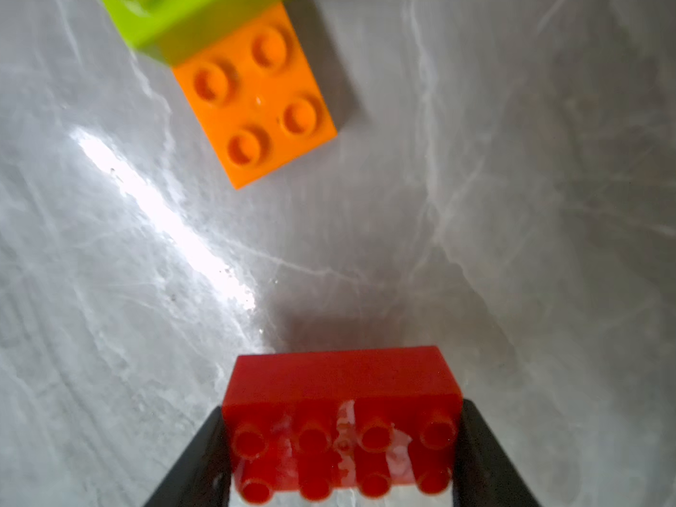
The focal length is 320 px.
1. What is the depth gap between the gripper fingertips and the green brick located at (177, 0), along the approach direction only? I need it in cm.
Estimated 1.2 centimeters.
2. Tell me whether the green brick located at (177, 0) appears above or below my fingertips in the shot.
The green brick located at (177, 0) appears above the fingertips in the shot.
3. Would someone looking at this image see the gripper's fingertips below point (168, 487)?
No.
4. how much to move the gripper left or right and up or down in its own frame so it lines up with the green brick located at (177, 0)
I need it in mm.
You'd move 28 millimeters to the left and 99 millimeters up.
